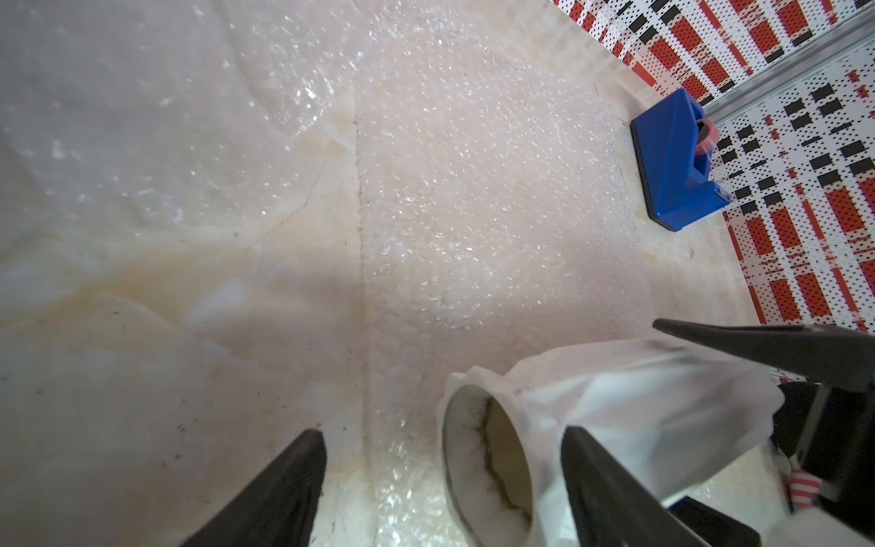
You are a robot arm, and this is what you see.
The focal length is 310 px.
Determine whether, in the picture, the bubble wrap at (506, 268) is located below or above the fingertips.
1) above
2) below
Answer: 1)
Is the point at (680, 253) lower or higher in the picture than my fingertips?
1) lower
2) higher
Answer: 2)
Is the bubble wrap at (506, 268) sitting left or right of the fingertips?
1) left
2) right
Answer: 2)
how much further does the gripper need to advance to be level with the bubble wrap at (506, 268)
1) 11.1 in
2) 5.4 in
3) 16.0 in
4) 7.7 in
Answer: 2)
